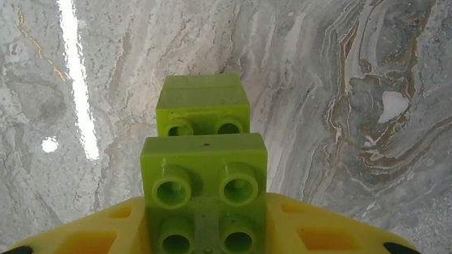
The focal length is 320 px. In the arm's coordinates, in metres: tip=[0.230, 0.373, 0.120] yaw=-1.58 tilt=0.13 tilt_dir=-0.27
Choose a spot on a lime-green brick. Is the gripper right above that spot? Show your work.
Lime-green brick: pixel (204, 181)
Where the gripper would land: (206, 209)
Gap right in the picture ≈ -0.001 m
Gap up in the picture ≈ 0.015 m
Picture right, in the arm's axes = (cos(yaw), sin(yaw)) = (cos(-1.58), sin(-1.58)) = (-0.009, -1.000)
Picture up, in the arm's axes = (-sin(yaw), cos(yaw)) = (1.000, -0.009)
Move = gap right × picture right + gap up × picture up = -0.001 × (-0.009, -1.000) + 0.015 × (1.000, -0.009) = (0.015, 0.001) m
Target = tip + move = (0.230, 0.373) + (0.015, 0.001) = (0.245, 0.374) m
Distance to move = √(0.015² + 0.001²) = 0.015 m
Lined up (within 0.02 m)? 0.015 < 0.02, so yes
